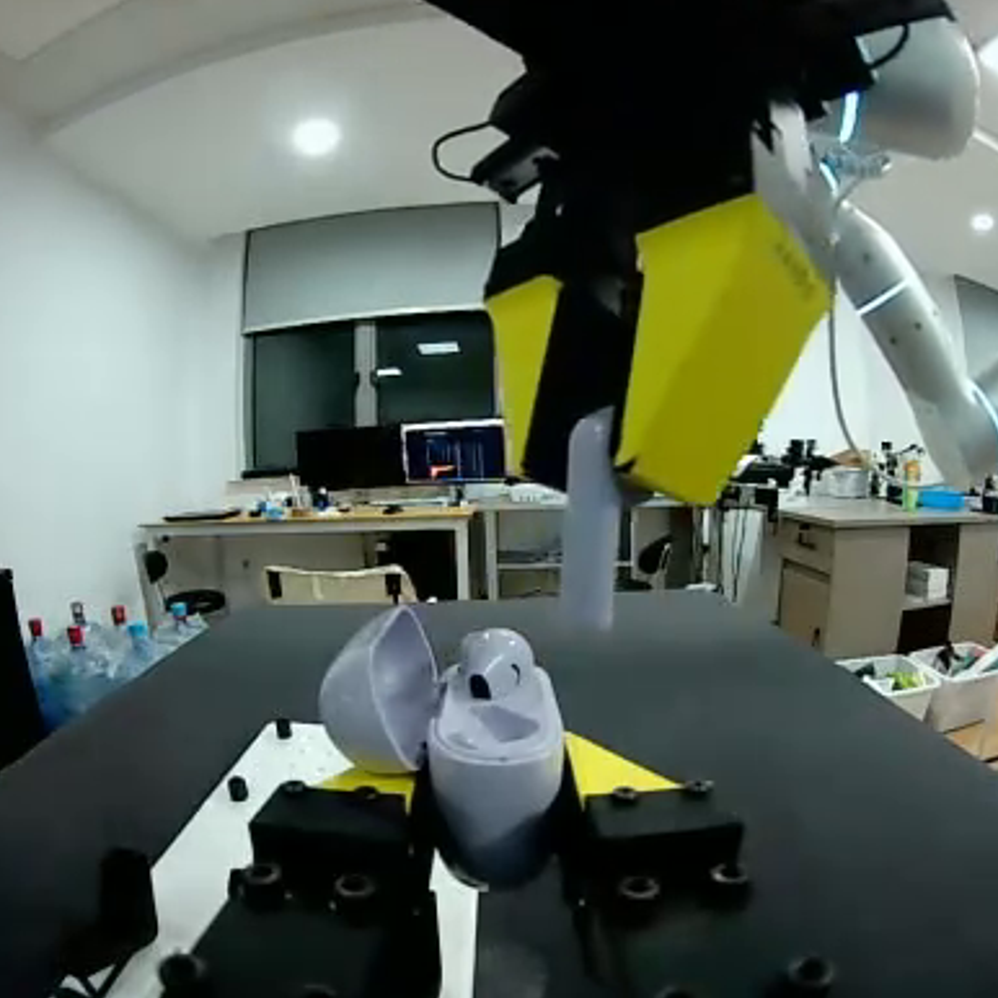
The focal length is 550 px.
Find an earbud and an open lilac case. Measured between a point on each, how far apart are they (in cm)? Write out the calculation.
Earbud: at (497, 663), depth ≈ 10.0 cm
Open lilac case: at (484, 727), depth ≈ 9.1 cm
Offset in the image plane ≈ 1.0 cm
Depth offset = 10.0 - 9.1 = 0.9 cm
Straight-line distance = √(offset in the image plane² + depth offset²) = √(1.0² + 0.9²) = 1.3 cm
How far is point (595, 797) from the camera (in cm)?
8.1
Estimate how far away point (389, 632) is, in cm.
10.2
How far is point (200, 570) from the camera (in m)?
2.62
